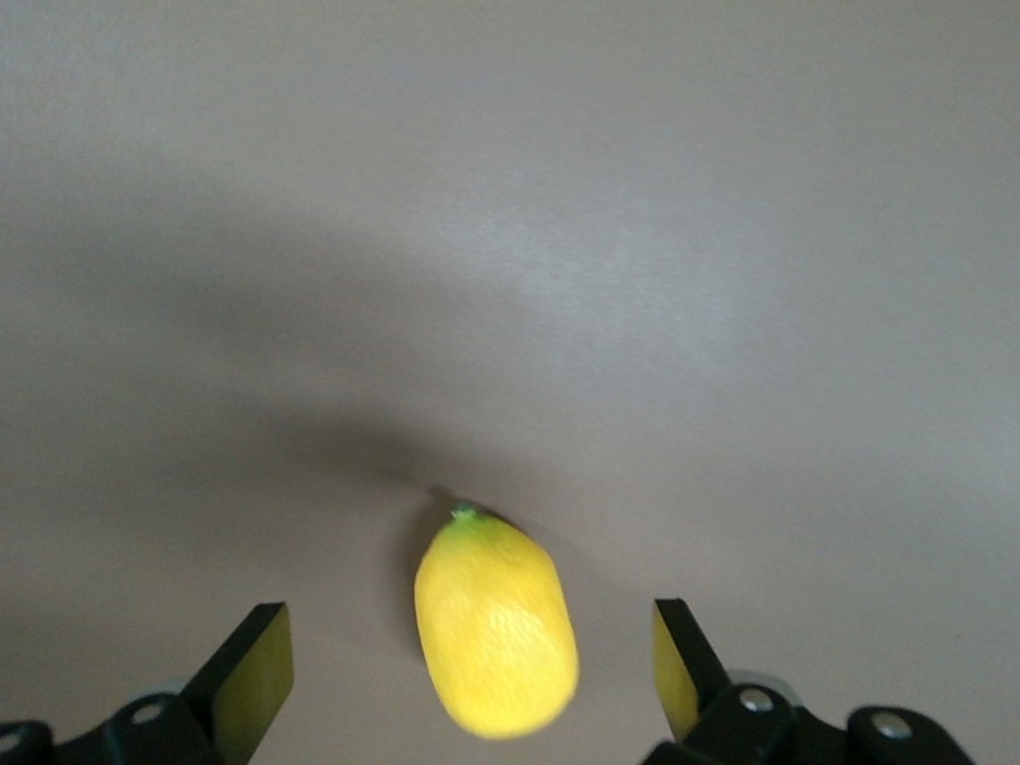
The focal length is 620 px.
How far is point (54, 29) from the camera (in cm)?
21.9
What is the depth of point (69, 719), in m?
0.26
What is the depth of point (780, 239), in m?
0.25
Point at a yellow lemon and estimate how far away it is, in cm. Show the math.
Position in the image: (496, 625)
Opposite edges: (463, 508), (522, 734)
Size in the image = √((522 - 463)² + (734 - 508)²) = 234 px
True size ≈ 8.6 cm
Depth = focal length × true size / size in the image = 620 × 8.6 / 234 = 22.8 cm
